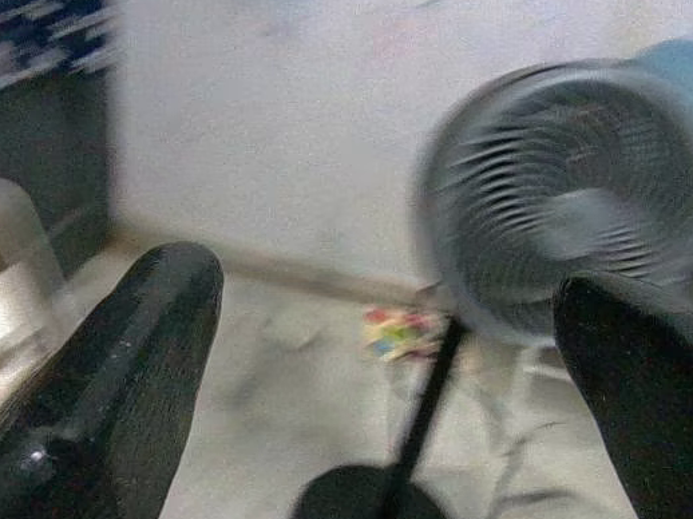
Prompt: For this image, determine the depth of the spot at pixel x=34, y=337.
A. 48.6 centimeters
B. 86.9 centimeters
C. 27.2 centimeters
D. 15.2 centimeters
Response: C

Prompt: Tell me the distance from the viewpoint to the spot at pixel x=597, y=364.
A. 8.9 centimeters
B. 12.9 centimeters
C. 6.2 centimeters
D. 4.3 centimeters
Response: A

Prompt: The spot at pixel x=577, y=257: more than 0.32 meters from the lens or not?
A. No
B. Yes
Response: B

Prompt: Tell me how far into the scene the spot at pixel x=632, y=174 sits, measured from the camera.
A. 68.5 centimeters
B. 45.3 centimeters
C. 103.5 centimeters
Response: B

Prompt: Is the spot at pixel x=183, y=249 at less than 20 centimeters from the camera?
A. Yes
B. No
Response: A

